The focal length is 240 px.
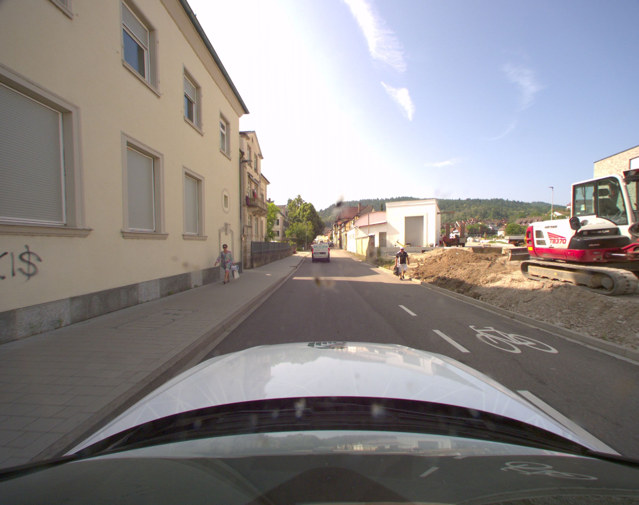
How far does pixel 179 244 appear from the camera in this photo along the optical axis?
26.0 ft

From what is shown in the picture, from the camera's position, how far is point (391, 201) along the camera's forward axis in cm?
3170

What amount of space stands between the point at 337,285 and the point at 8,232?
8518mm

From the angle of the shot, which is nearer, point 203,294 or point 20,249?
point 20,249

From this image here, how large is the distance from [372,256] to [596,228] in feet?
56.9

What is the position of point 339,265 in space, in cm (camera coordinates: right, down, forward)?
(134, 120, 2023)

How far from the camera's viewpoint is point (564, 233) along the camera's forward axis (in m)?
5.69

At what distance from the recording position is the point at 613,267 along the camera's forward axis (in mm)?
5482

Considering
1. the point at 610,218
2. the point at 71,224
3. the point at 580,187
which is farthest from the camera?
the point at 580,187

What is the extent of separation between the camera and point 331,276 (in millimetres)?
13378

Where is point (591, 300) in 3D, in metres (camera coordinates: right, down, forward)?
(5.36, 0.98, 4.80)

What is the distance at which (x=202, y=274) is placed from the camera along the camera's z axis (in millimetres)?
9374

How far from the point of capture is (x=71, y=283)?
14.8 ft

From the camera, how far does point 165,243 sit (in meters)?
7.14

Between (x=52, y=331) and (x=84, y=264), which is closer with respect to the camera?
(x=52, y=331)

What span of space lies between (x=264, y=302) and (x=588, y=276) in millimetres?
7898

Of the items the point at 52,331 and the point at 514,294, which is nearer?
the point at 52,331

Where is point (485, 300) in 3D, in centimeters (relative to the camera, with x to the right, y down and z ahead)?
(464, 140, 685)

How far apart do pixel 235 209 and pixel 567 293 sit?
515 inches

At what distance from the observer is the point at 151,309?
5653mm

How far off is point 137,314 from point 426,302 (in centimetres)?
731

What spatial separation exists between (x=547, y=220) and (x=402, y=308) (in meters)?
4.44

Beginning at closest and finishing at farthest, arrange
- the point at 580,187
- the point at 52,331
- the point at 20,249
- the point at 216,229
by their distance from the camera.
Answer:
the point at 20,249 < the point at 52,331 < the point at 580,187 < the point at 216,229
